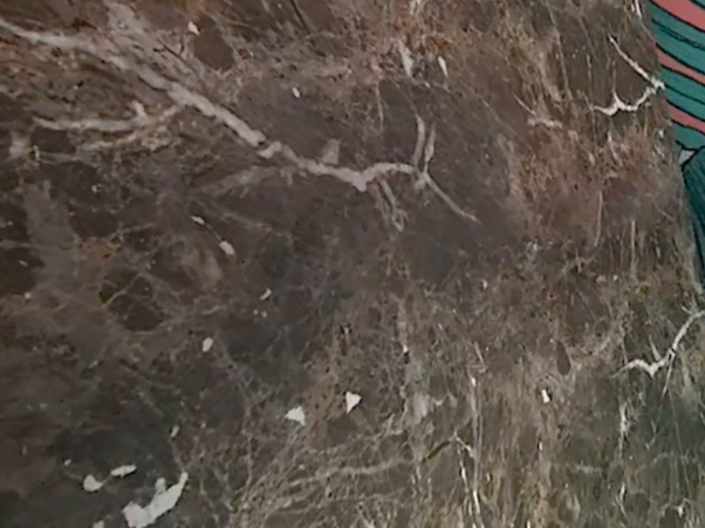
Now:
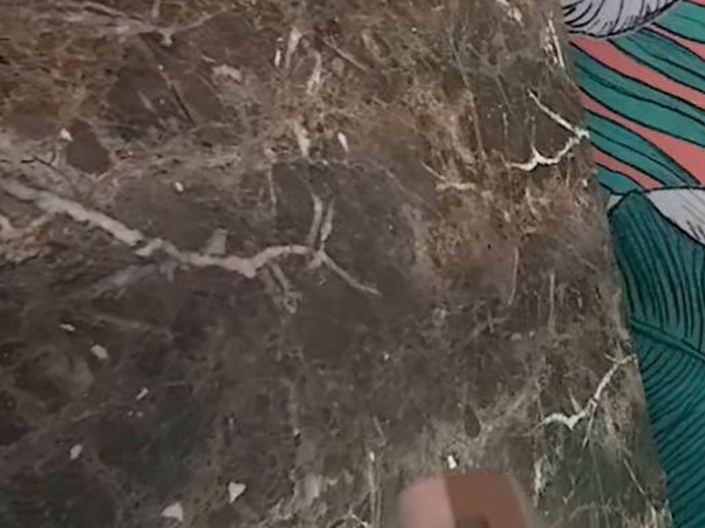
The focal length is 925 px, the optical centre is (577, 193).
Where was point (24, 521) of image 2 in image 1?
[161, 408]
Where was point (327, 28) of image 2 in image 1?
out of view
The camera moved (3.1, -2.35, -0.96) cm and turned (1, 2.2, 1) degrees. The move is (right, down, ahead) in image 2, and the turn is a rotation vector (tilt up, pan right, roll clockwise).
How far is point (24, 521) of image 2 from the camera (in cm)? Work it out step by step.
Same point in image 1: (161, 408)
Lens distortion: small, but non-square pixels can throw off triangulation
Depth by eye ≈ 25.2 cm
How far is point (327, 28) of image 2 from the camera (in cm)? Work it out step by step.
Same point in image 1: out of view, so can't triangulate
Depth by eye ≈ 44.6 cm
